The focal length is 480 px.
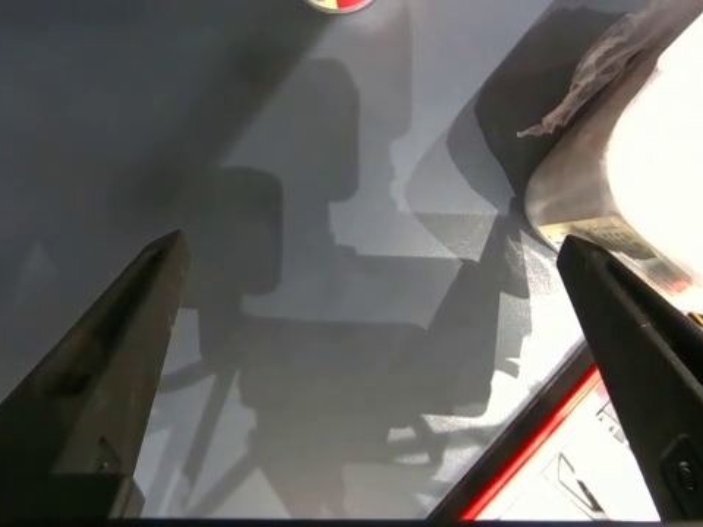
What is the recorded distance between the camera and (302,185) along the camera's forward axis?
0.17m

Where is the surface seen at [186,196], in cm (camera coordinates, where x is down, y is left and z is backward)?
(-2.4, 6.1, -17.6)

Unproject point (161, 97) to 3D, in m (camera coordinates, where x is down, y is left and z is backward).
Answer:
(-0.061, 0.071, -0.177)

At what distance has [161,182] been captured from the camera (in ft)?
0.58

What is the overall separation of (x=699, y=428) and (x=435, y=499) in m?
0.11

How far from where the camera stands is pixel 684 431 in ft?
0.27

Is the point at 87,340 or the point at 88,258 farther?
the point at 88,258

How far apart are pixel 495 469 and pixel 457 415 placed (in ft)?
0.07

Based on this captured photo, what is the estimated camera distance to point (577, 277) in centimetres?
12.1

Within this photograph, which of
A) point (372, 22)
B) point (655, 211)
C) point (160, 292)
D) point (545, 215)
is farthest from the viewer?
point (372, 22)

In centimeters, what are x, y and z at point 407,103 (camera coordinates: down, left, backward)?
(-5.5, -1.9, -16.7)

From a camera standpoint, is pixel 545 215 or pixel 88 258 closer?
pixel 545 215

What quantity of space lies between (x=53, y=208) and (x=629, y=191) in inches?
7.46

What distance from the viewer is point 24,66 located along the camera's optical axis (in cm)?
18.2

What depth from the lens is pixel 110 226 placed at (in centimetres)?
17.9

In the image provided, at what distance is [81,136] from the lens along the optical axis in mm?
180

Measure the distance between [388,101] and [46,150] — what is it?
13.1 cm

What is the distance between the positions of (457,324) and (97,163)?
14.5cm

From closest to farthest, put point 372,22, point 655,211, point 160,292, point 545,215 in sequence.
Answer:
point 655,211
point 160,292
point 545,215
point 372,22

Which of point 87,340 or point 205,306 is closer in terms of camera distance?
point 87,340

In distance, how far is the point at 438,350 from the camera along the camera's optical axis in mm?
166

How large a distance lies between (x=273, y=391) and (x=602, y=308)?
111mm

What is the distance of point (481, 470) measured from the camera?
0.17m
